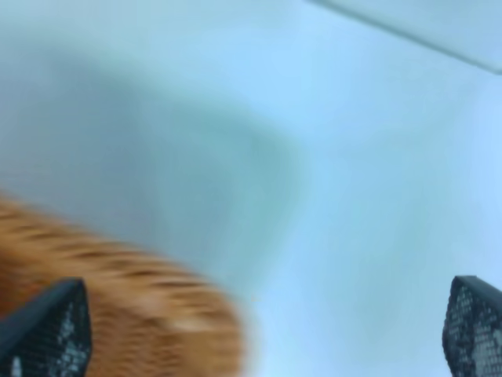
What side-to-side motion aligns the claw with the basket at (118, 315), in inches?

Should be 3.3 inches to the left.

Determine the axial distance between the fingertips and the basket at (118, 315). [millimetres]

140 millimetres.

